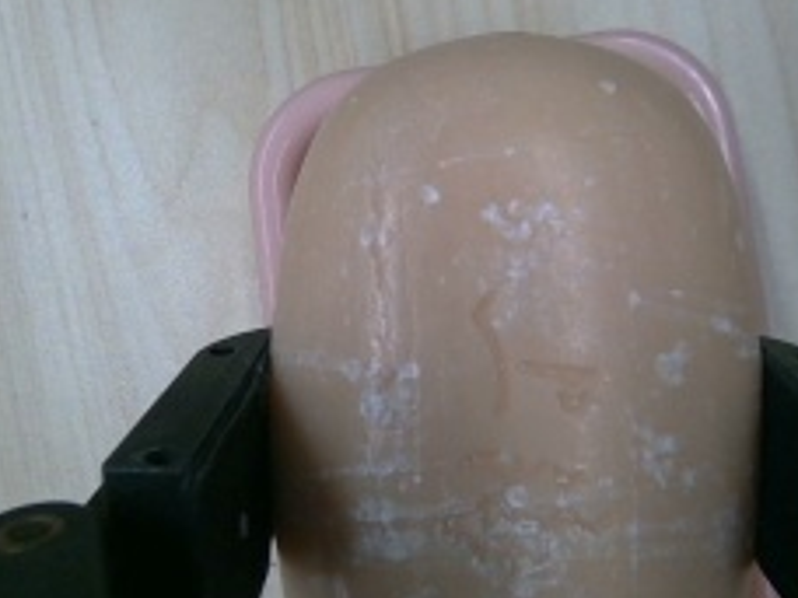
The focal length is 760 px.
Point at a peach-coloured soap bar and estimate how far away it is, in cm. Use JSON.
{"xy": [519, 316], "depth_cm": 6.9}
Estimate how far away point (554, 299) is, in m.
0.068
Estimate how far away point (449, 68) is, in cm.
7.6
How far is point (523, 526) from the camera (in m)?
0.069
